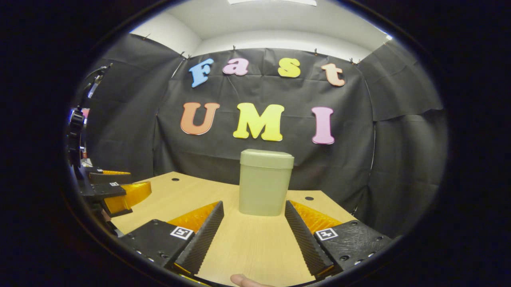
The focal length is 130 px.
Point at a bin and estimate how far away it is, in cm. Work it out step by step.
Pixel: (265, 182)
Edge pixels: (239, 181), (288, 186)
Apparent size = √((288 - 239)² + (186 - 181)²) = 49 px
Real size ≈ 18.4 cm
Depth = focal length × real size / apparent size = 130 × 18.4 / 49 = 48.8 cm
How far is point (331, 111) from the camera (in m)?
0.783
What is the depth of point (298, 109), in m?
0.860
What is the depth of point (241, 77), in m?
0.913
